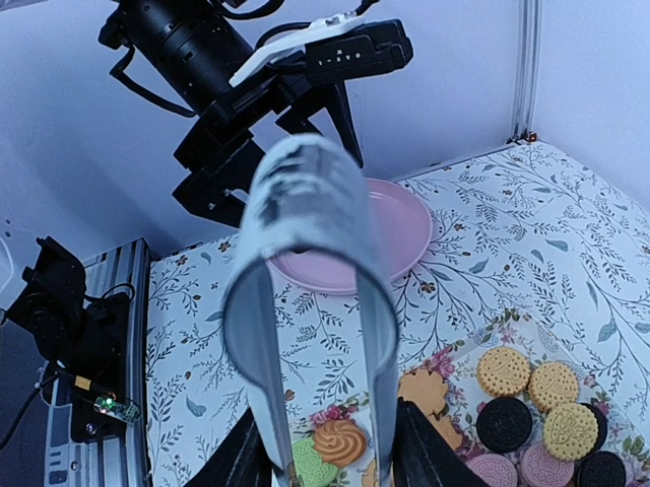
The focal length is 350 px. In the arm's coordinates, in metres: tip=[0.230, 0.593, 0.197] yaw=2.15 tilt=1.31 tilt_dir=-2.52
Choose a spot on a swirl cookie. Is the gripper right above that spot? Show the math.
Swirl cookie: pixel (339, 441)
Where the gripper would land: below the image
Error right in the image ~ -0.017 m
Error up in the image ~ 0.041 m
Image right, in the arm's axes = (cos(yaw), sin(yaw)) = (cos(2.15), sin(2.15)) = (-0.547, 0.837)
Image up, in the arm's axes = (-sin(yaw), cos(yaw)) = (-0.837, -0.547)
Move = error right * image right + error up * image up = -0.017 * (-0.547, 0.837) + 0.041 * (-0.837, -0.547) = (-0.025, -0.037) m
Goal = tip + move = (0.230, 0.593) + (-0.025, -0.037) = (0.205, 0.556) m
Length of the move = sqrt((-0.025)**2 + (-0.037)**2) = 0.045 m
Lined up (within 0.02 m)? 0.045 >= 0.02, so no
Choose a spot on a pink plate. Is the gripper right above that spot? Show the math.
Pink plate: pixel (404, 225)
Where the gripper would land: below the image
Error right in the image ~ 0.070 m
Error up in the image ~ 0.288 m
Image right, in the arm's axes = (cos(yaw), sin(yaw)) = (cos(2.15), sin(2.15)) = (-0.547, 0.837)
Image up, in the arm's axes = (-sin(yaw), cos(yaw)) = (-0.837, -0.547)
Move = error right * image right + error up * image up = 0.070 * (-0.547, 0.837) + 0.288 * (-0.837, -0.547) = (-0.279, -0.099) m
Goal = tip + move = (0.230, 0.593) + (-0.279, -0.099) = (-0.049, 0.494) m
Length of the move = sqrt((-0.279)**2 + (-0.099)**2) = 0.296 m
Lined up (within 0.02 m)? 0.296 >= 0.02, so no
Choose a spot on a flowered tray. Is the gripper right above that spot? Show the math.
Flowered tray: pixel (511, 330)
Where the gripper would land: below the image
Error right in the image ~ 0.149 m
Error up in the image ~ 0.129 m
Image right, in the arm's axes = (cos(yaw), sin(yaw)) = (cos(2.15), sin(2.15)) = (-0.547, 0.837)
Image up, in the arm's axes = (-sin(yaw), cos(yaw)) = (-0.837, -0.547)
Move = error right * image right + error up * image up = 0.149 * (-0.547, 0.837) + 0.129 * (-0.837, -0.547) = (-0.189, 0.054) m
Goal = tip + move = (0.230, 0.593) + (-0.189, 0.054) = (0.041, 0.647) m
Length of the move = sqrt((-0.189)**2 + 0.054**2) = 0.197 m
Lined up (within 0.02 m)? 0.197 >= 0.02, so no
